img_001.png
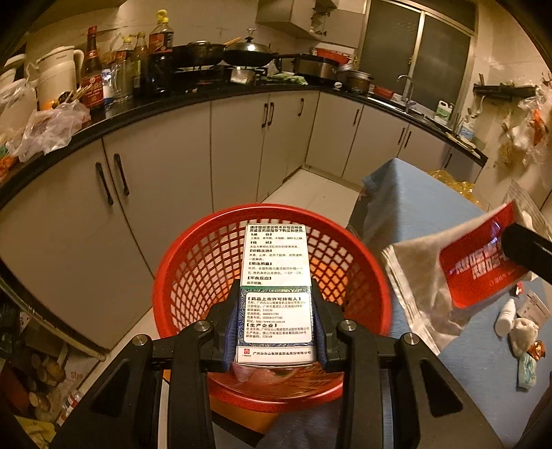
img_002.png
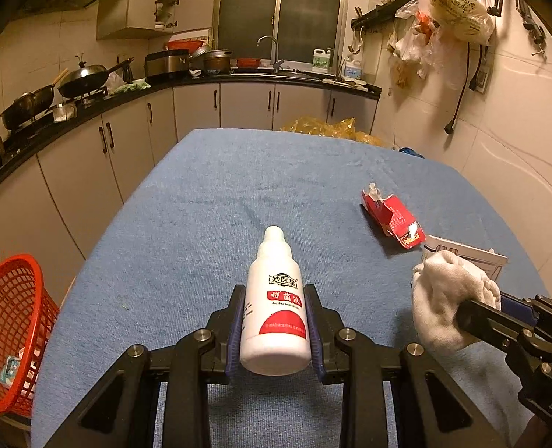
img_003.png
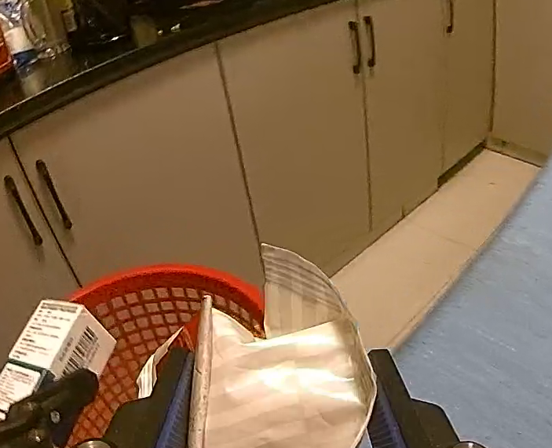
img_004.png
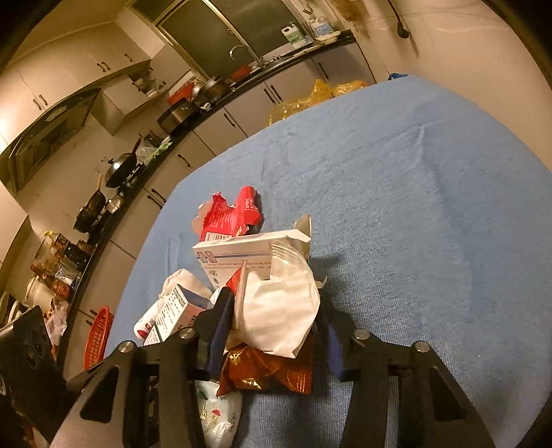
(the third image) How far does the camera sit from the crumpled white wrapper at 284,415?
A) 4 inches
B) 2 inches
A
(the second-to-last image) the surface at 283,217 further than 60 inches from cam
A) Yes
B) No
B
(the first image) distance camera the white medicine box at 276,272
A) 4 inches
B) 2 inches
A
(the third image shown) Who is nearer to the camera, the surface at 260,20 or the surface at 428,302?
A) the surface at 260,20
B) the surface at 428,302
A
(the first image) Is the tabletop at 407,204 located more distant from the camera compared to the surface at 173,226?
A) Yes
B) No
B
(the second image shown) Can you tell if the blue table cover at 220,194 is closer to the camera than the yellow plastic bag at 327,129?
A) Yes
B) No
A
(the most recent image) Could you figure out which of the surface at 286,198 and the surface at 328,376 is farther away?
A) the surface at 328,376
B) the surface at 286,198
B
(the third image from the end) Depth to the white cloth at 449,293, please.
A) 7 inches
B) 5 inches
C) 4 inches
C
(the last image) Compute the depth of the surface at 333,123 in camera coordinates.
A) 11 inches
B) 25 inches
A
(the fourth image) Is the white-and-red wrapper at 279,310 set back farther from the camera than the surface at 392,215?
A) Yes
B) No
B
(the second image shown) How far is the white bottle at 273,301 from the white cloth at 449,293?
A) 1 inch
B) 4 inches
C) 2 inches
B
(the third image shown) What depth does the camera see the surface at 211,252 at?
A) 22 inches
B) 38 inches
B
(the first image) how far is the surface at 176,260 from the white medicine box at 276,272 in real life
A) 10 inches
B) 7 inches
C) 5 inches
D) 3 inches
C
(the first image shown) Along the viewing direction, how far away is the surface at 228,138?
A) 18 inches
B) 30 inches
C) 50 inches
B
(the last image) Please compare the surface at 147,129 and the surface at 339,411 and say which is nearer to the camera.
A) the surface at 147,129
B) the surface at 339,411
B
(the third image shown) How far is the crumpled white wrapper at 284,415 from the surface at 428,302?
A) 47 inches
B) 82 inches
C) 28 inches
A
